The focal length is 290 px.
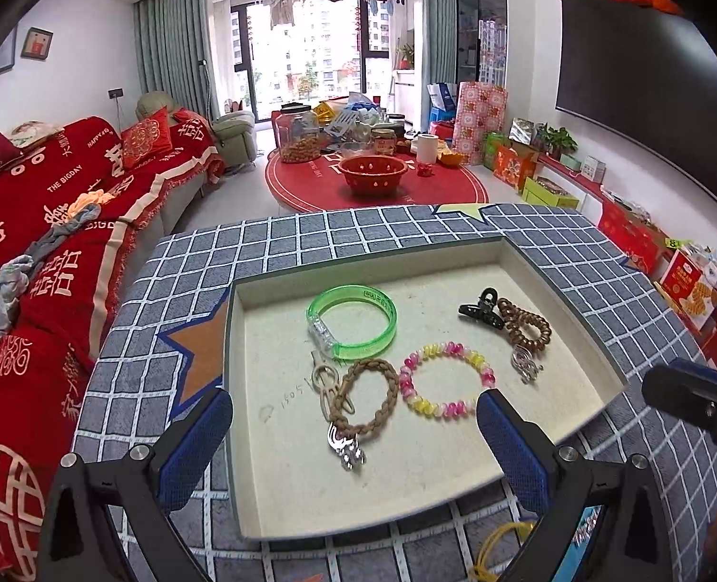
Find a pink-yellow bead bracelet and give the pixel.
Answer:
(446,380)

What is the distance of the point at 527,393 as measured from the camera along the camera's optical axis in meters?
0.19

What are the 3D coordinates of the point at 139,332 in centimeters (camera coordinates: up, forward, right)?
(-4.1, 24.9, -23.4)

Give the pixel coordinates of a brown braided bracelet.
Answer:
(369, 399)

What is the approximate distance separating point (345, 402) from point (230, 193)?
210.2 centimetres

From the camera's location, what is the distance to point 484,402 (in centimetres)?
10.0

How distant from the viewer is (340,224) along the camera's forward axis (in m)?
0.39

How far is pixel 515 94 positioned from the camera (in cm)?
189.0

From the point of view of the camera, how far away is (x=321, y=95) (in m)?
3.71

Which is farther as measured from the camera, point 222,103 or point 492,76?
point 222,103

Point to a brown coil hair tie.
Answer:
[524,325]

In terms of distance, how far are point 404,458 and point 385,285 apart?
0.543ft

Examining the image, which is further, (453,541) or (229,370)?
(229,370)

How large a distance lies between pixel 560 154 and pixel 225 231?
2442 mm

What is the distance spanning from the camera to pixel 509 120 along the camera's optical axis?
2062mm

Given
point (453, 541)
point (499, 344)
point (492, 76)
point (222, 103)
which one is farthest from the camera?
point (222, 103)

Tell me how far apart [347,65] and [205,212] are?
3486 mm

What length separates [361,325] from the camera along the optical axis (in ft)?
0.81

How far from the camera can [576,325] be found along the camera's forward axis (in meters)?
0.21

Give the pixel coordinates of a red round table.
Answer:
[310, 184]

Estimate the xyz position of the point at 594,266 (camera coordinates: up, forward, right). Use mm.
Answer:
(41, 323, 342)

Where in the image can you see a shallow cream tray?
(274, 456)

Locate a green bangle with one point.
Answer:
[353,321]
